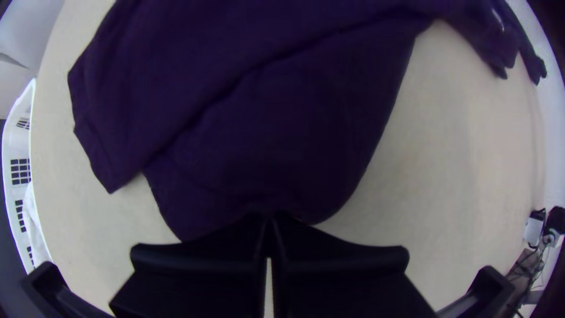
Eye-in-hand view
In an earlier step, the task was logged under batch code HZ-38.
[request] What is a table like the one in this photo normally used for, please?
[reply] It is normally used as a flat surface for putting things on or working at.
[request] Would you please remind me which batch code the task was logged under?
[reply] Batch code HZ-38.
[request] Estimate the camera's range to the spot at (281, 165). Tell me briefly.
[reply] 12.9 centimeters from the camera.
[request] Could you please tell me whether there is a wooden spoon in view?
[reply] No, there is no wooden spoon in view.
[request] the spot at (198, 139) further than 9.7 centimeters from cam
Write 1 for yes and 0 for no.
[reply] 1
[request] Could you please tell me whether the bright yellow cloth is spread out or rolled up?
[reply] The cloth is dark purple, not yellow.
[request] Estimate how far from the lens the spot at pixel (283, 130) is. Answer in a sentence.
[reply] It's roughly 12.7 centimeters from the lens.
